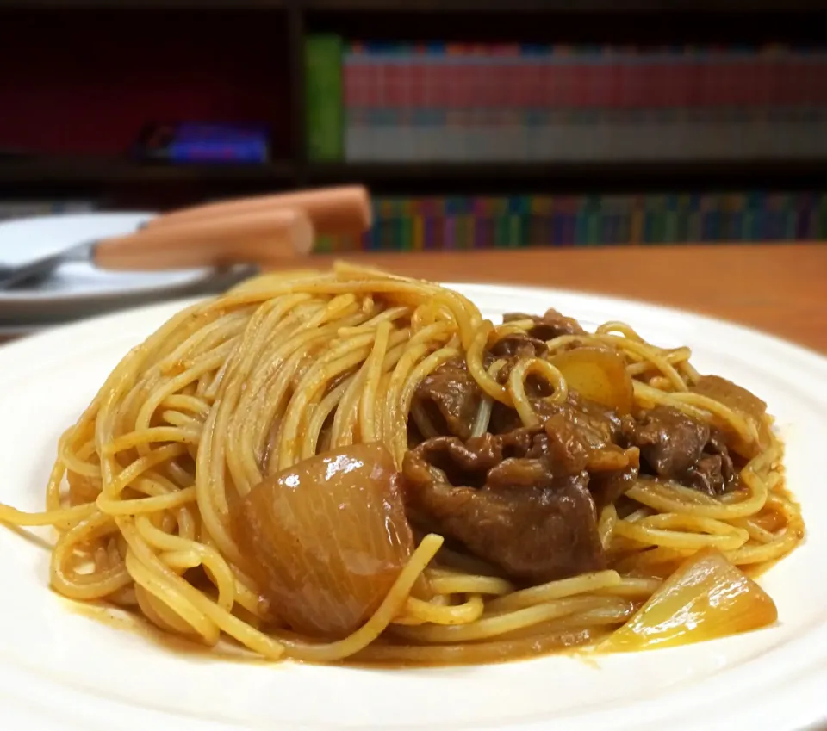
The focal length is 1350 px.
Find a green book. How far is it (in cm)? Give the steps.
Pixel: (323, 97)
Endpoints: (322, 35), (325, 161)
Span in pixels = √((325 − 322)² + (161 − 35)²) = 126 px
True span ≈ 17.5 cm
Distance = focal length × true span / span in pixels = 1350 × 17.5 / 126 = 187.5 cm
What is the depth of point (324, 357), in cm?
85.6
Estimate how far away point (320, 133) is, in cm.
190.9
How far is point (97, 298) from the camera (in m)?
1.099
